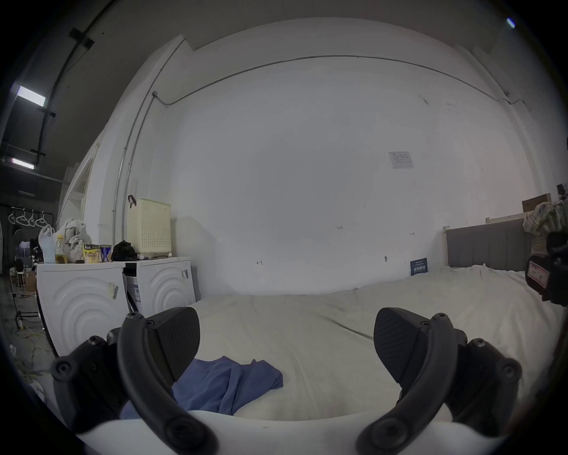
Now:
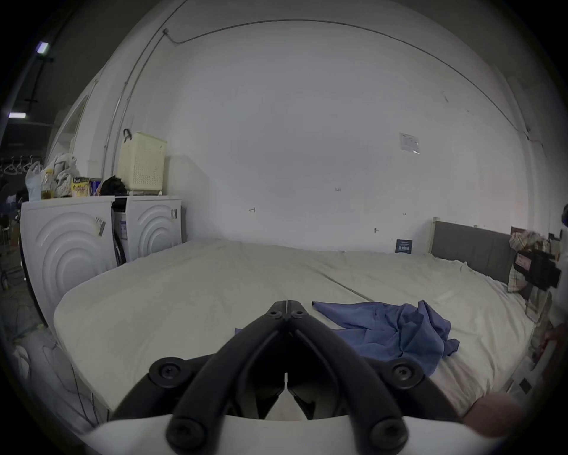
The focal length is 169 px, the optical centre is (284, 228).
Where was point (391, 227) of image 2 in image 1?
[401, 250]
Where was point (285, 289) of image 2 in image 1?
[292, 343]
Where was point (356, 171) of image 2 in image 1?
[354, 205]
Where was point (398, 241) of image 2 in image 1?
[412, 262]
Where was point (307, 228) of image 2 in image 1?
[316, 272]
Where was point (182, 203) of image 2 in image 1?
[192, 263]
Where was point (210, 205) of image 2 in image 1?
[219, 263]
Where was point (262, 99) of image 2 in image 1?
[251, 152]
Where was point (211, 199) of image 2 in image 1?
[219, 257]
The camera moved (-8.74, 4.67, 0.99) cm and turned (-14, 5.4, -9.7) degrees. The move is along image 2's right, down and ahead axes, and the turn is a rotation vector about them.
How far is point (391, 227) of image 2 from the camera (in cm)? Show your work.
In image 1: (401, 250)
Lens distortion: too large to triangulate
Estimated depth ≈ 120.4 cm
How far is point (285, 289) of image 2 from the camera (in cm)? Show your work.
In image 1: (292, 343)
Lens distortion: too large to triangulate
Estimated depth ≈ 58.3 cm
